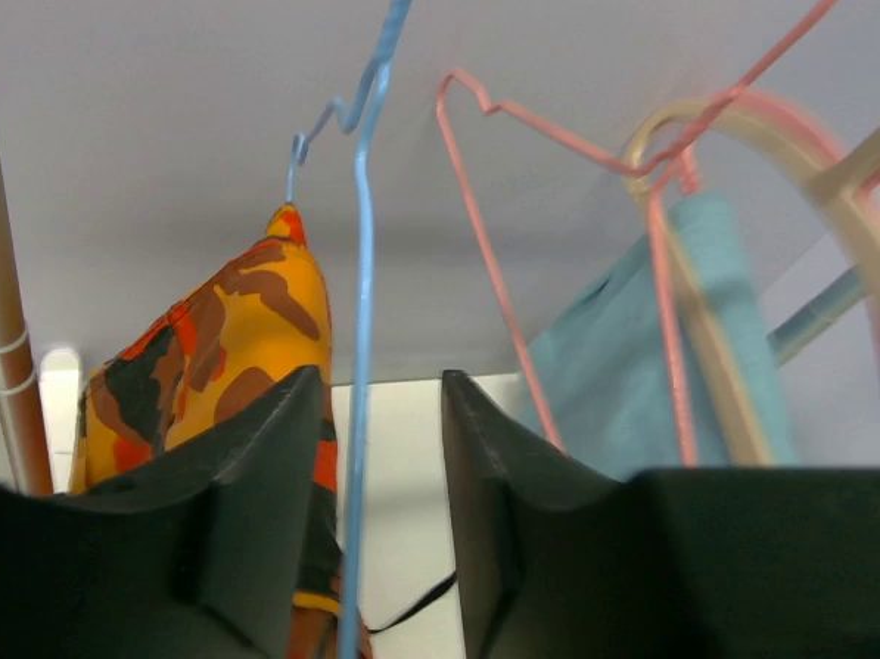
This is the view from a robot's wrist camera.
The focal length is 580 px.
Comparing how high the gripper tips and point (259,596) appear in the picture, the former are higher.
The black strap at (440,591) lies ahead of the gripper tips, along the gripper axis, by 1.8 inches.
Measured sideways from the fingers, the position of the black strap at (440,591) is 1.4 inches right.
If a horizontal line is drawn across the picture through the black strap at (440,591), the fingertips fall above it.
